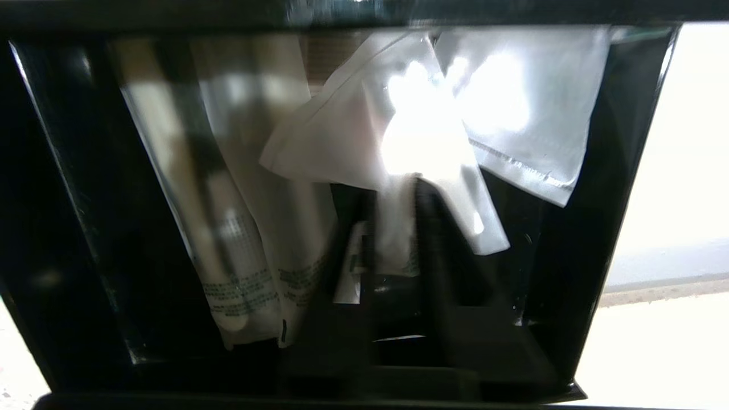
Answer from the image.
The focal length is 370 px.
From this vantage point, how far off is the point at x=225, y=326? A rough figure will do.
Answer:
The point at x=225, y=326 sits about 6 inches away.
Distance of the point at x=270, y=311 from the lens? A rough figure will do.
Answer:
Maybe 6 inches.
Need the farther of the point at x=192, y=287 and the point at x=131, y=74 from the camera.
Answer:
The point at x=192, y=287 sits farther back.
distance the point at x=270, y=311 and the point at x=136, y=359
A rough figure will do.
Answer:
3 inches
